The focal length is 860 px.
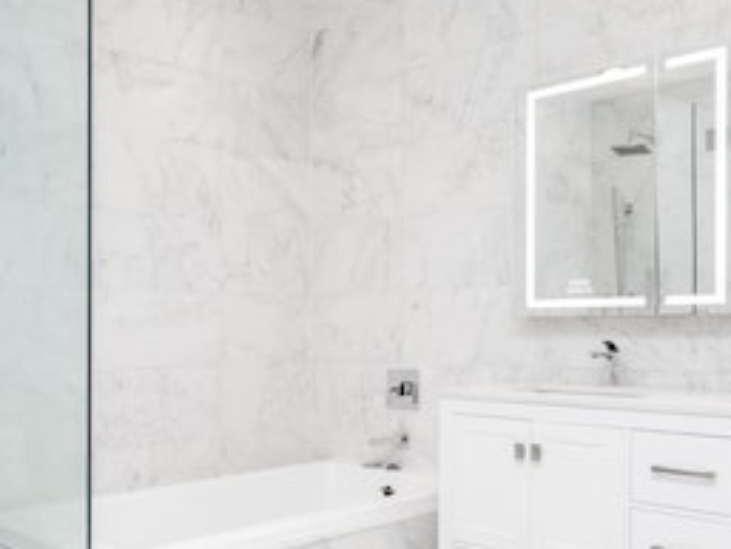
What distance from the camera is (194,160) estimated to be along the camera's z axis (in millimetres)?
3475

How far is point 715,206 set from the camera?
279cm

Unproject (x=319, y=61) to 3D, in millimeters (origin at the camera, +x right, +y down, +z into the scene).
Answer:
(-225, -957, 3964)

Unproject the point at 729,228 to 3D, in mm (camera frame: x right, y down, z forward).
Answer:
(1059, -128, 2749)

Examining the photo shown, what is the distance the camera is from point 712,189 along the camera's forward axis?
2802 millimetres

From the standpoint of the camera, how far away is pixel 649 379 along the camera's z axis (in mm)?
2933

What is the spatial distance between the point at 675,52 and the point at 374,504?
5.64 feet

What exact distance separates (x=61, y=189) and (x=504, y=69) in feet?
5.82

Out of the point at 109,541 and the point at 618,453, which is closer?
the point at 618,453

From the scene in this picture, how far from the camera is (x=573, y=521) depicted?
2514 mm

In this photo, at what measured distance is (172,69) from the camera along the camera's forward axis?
3.41 m

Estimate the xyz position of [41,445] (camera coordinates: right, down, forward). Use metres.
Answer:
(-0.90, 0.47, 2.28)

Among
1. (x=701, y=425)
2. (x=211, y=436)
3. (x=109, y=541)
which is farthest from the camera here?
(x=211, y=436)

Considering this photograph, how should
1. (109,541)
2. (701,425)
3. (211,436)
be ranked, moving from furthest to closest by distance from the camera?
1. (211,436)
2. (109,541)
3. (701,425)

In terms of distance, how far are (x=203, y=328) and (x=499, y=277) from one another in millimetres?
1178

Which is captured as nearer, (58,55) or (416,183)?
(58,55)

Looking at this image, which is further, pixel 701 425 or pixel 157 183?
pixel 157 183

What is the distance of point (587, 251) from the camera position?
3062 millimetres

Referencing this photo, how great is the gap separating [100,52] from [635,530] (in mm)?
2419

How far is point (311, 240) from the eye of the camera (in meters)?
3.92

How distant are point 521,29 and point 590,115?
0.45 meters

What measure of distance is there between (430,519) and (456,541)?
0.24 m

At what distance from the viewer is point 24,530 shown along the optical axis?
225 centimetres
